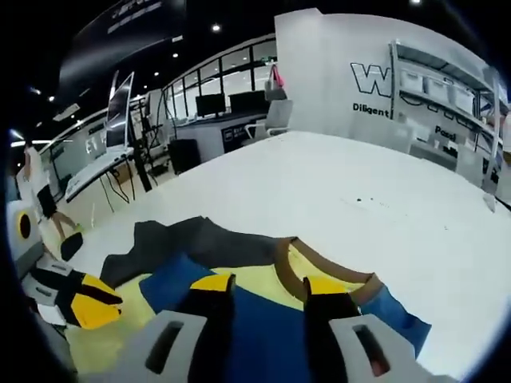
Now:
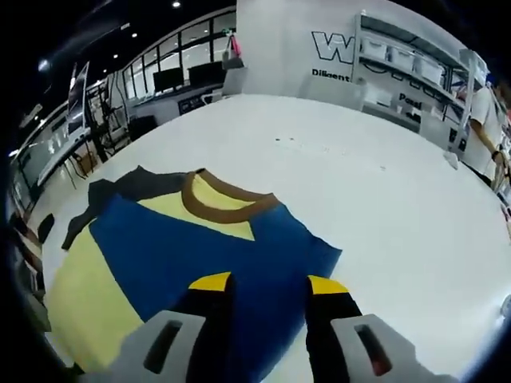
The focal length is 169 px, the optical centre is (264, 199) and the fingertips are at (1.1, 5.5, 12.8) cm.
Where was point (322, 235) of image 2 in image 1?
[413, 312]
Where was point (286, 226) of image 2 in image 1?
[389, 309]
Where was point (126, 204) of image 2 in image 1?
[198, 271]
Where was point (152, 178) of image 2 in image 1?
[225, 236]
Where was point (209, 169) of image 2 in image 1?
[302, 239]
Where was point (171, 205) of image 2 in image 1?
[263, 282]
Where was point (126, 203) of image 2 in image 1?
[196, 268]
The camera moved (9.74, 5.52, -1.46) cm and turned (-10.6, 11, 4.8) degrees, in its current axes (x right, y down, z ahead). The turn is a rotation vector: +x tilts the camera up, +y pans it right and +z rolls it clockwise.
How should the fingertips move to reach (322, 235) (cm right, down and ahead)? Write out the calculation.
Same point in image 1: (413, 312)
Lens distortion: too large to triangulate
Estimated depth ≈ 17.1 cm
Right of the camera ≈ 6.2 cm
Down from the camera ≈ 3.9 cm
From the fingertips = (right, down, depth) − fingertips = (6.2, 3.9, 17.1) − (1.1, 5.5, 12.8) = (5.1, -1.6, 4.3) cm
Between the fingers? no
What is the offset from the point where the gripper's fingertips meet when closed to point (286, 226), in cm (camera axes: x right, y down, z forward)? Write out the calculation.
Same point in image 1: (389, 309)
Lens distortion: too large to triangulate
Estimated depth ≈ 17.7 cm
Right of the camera = (x − centre x) × depth / focal length = (286 − 264) × 17.7 / 169 = 2.3 cm
Down from the camera = (y − centre y) × depth / focal length = (226 − 199) × 17.7 / 169 = 2.8 cm
From the fingertips = (right, down, depth) − fingertips = (2.3, 2.8, 17.7) − (1.1, 5.5, 12.8) = (1.2, -2.7, 4.9) cm
Between the fingers? no
